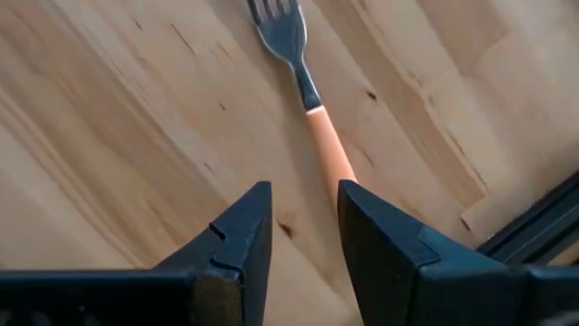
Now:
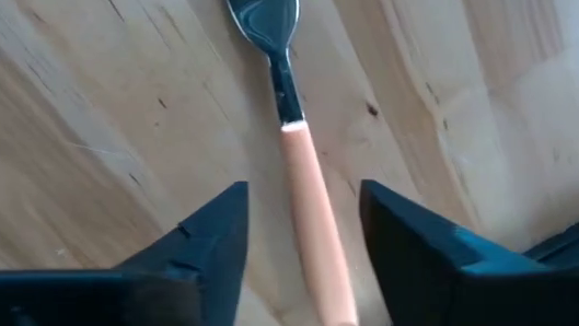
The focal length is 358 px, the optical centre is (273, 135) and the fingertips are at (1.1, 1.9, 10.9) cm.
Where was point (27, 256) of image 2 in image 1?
[137, 235]
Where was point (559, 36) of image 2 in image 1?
[501, 22]
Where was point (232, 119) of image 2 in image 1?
[271, 113]
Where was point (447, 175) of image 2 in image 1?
[442, 140]
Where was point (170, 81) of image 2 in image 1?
[226, 92]
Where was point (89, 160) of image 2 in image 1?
[176, 155]
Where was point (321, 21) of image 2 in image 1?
[322, 39]
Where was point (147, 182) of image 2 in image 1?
[216, 167]
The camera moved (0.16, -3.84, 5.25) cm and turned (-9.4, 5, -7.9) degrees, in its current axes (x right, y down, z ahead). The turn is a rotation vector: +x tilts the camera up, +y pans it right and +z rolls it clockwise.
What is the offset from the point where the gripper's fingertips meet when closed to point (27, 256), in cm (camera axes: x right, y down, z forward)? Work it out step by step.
Match in image 1: (137, 235)
Lens distortion: small
With the camera's turn undone = (137, 235) rotated by (9.4, -5, 7.9) degrees = (96, 155)
Parallax in y = 155 - 256 = -101 px
Pixels from centre = 155 - 135 = 20 px
Depth = (focal length × move down - pixels from centre × move ahead) / parallax = (358 × (-3.84) - 20 × 5.25) / (-101) = (-1374.72 - 105) / (-101) = -1479.72 / (-101) = 14.7 cm
Right of the camera ≈ -10.3 cm
Down from the camera ≈ 5.1 cm
From the fingertips = (right, down, depth) - fingertips = (-10.3, 5.1, 14.7) - (1.1, 1.9, 10.9) = (-11.4, 3.2, 3.8) cm
Between the fingers? no
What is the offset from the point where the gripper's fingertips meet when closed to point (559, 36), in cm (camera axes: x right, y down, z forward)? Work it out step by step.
Match in image 1: (501, 22)
Lens distortion: small
With the camera's turn undone = (501, 22) rotated by (9.4, -5, 7.9) degrees = (488, -7)
Parallax in x = 488 - 559 = -71 px
Pixels from centre = 488 - 273 = 215 px
Depth = (focal length × move right - pixels from centre × move ahead) / parallax = (358 × 0.16 - 215 × 5.25) / (-71) = (57.28 - 1128.75) / (-71) = -1071.47 / (-71) = 15.1 cm
Right of the camera = (x - centre x) × depth / focal length = (559 - 273) × 15.1 / 358 = 12.1 cm
Down from the camera = (y - centre y) × depth / focal length = (36 - 135) × 15.1 / 358 = -4.2 cm
From the fingertips = (right, down, depth) - fingertips = (12.1, -4.2, 15.1) - (1.1, 1.9, 10.9) = (11.0, -6.1, 4.2) cm
Between the fingers? no
